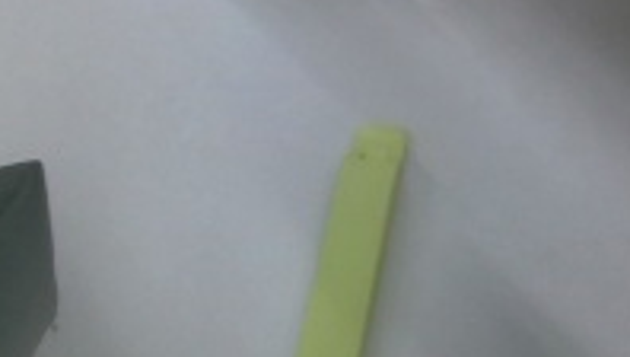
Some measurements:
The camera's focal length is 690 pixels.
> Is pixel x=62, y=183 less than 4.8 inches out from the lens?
no
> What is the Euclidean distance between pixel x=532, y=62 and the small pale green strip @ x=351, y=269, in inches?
2.8
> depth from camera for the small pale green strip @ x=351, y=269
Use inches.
6.2
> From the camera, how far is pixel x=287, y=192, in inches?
6.8
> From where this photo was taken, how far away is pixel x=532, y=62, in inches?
6.9
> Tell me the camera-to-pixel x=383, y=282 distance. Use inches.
6.3
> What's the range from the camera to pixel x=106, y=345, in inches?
6.5
